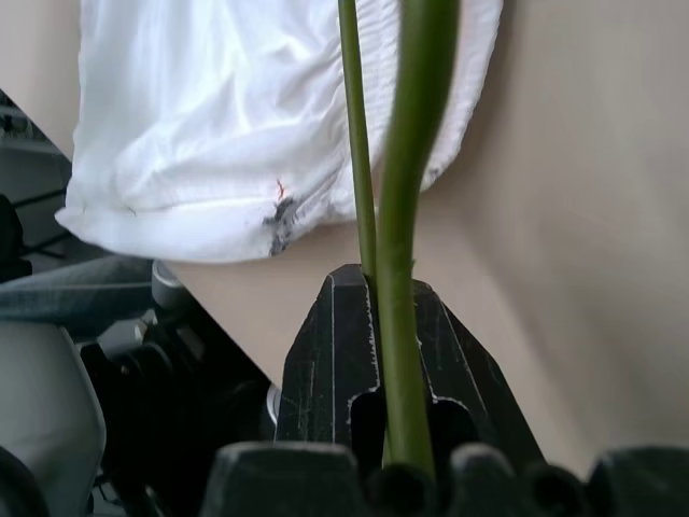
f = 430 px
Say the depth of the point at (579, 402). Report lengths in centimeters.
It's roughly 12.3 centimeters from the lens.
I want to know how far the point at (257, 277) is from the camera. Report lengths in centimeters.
Its depth is about 21.2 centimeters.
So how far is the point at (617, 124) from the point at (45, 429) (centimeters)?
35.7 centimeters
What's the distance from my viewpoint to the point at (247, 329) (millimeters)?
Maybe 218 millimeters.
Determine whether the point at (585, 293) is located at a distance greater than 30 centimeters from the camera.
no
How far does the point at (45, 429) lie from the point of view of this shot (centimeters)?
Around 28.4 centimeters.
